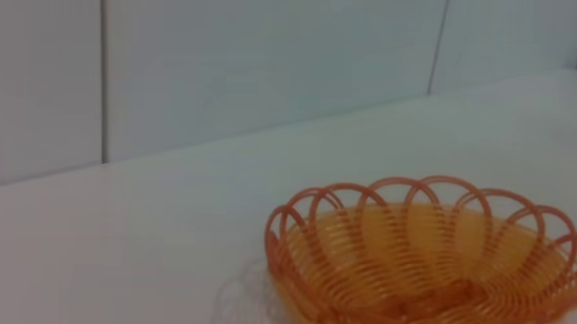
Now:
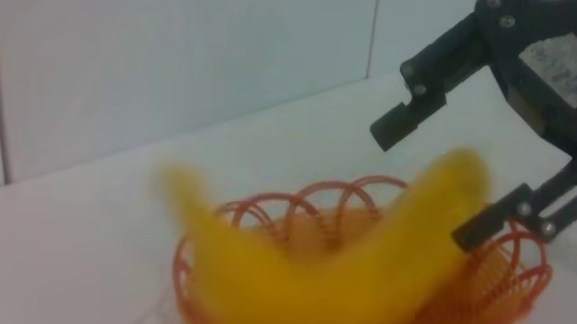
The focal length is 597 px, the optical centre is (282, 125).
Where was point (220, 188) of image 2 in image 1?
[291, 181]
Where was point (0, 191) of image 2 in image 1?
[100, 168]
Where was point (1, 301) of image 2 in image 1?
[106, 259]
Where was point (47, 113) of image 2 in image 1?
[143, 103]
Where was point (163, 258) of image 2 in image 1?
[243, 236]
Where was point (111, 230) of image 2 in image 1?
[196, 209]
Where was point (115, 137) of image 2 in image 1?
[197, 131]
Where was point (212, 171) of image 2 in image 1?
[283, 167]
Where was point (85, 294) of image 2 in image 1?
[176, 259]
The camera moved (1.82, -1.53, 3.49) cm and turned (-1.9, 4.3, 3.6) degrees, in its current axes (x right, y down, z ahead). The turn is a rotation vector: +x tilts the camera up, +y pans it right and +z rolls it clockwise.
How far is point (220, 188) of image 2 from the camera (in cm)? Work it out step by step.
Same point in image 1: (291, 181)
Lens distortion: small
Without the rotation = (291, 181) rotated by (1.9, -4.3, -3.6) degrees = (249, 162)
Disparity in x = 249 - 220 = 29 px
Pixels from centre = 249 - 282 = -33 px
Depth = (focal length · move right - pixels from centre · move ahead) / disparity = (597 · 1.82 - (-33) · 3.49) / 29 = (1086.54 - (-115.17)) / 29 = 1201.71 / 29 = 41.4 cm
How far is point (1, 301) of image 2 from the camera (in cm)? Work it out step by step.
Same point in image 1: (106, 259)
Lens distortion: small
Without the rotation = (106, 259) rotated by (1.9, -4.3, -3.6) degrees = (66, 254)
Disparity in x = 66 - 1 = 65 px
Pixels from centre = 66 - 282 = -216 px
Depth = (focal length · move right - pixels from centre · move ahead) / disparity = (597 · 1.82 - (-216) · 3.49) / 65 = (1086.54 - (-753.84)) / 65 = 1840.38 / 65 = 28.3 cm
